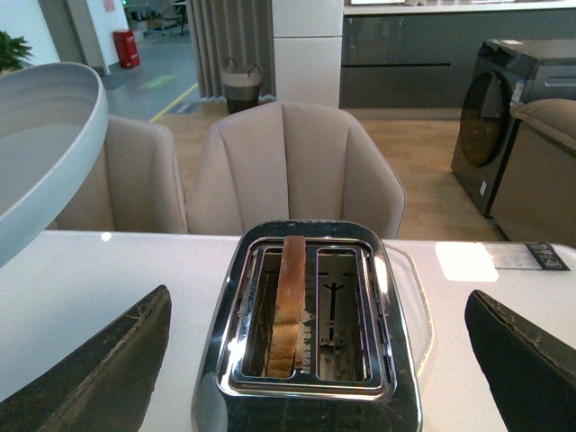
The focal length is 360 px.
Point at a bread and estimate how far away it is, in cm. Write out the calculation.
Position in the image: (288, 301)
Edges: (276, 305), (303, 308)
Span in pixels = sqrt((303 - 276)^2 + (308 - 305)^2) = 27 px
Physical span: about 2.0 cm
Depth = focal length * physical span / span in pixels = 360 * 2.0 / 27 = 26.7 cm
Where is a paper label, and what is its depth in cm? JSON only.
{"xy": [535, 256], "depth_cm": 63.5}
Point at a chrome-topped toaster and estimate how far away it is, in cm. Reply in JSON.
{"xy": [310, 396], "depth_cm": 22.8}
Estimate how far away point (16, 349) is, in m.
0.498
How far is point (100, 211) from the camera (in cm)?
86.1
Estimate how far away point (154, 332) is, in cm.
8.7
